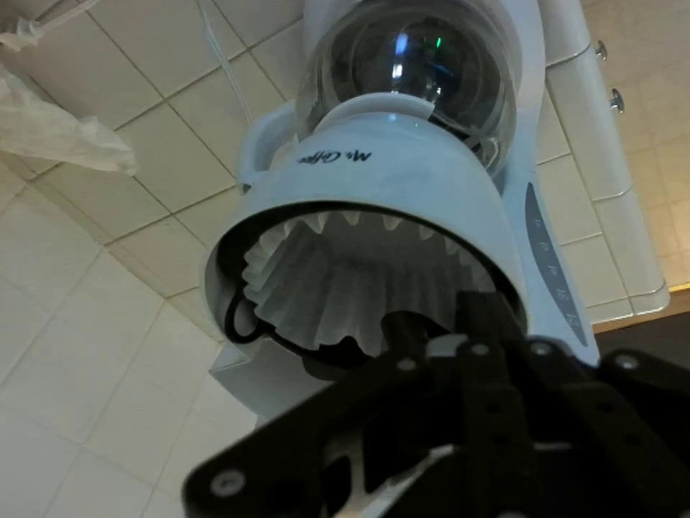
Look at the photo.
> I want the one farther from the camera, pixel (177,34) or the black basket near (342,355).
Pixel (177,34).
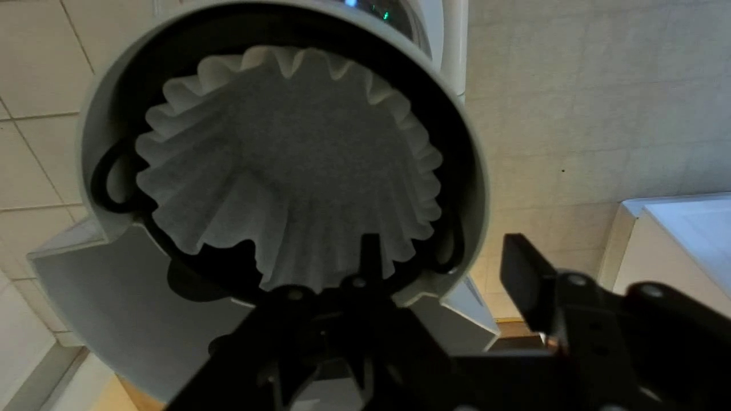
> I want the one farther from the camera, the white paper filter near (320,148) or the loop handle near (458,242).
The white paper filter.
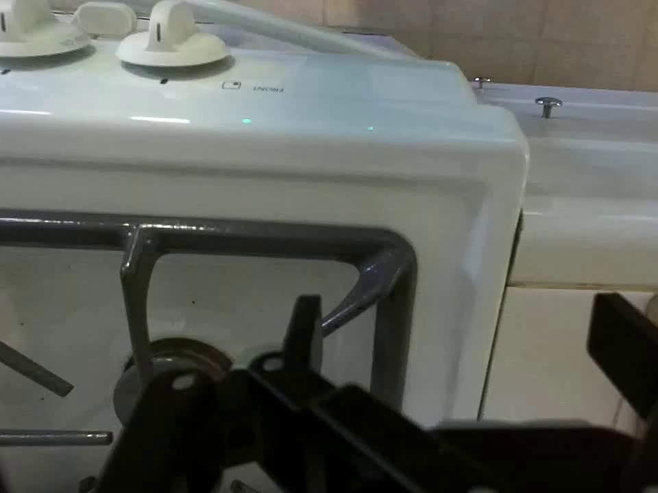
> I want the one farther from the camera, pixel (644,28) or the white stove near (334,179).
Pixel (644,28).
